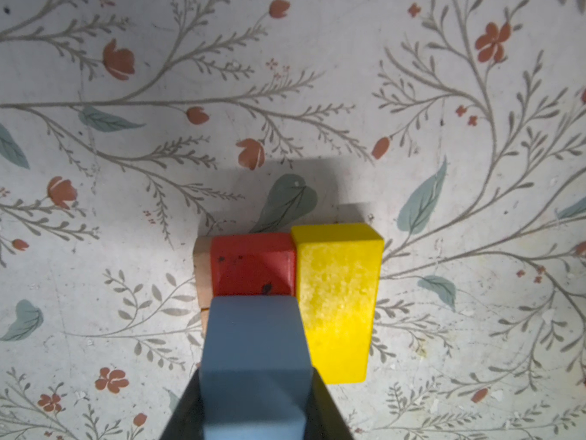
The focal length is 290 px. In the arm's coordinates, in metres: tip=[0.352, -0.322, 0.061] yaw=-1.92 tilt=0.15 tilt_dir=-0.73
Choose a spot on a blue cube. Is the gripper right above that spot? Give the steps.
Blue cube: pixel (254, 345)
Spot straight below the gripper: (251, 387)
Error right in the image ≈ 0.000 m
Error up in the image ≈ 0.019 m
Image right, in the arm's axes = (cos(yaw), sin(yaw)) = (cos(-1.92), sin(-1.92)) = (-0.342, -0.940)
Image up, in the arm's axes = (-sin(yaw), cos(yaw)) = (0.940, -0.342)
Move = error right · image right + error up · image up = 0.000 · (-0.342, -0.940) + 0.019 · (0.940, -0.342) = (0.018, -0.006) m
Target = tip + move = (0.352, -0.322) + (0.018, -0.006) = (0.370, -0.328) m
Distance to move = √(0.018² + (-0.006)²) = 0.019 m
Lined up (within 0.02 m)? 0.019 < 0.02, so yes
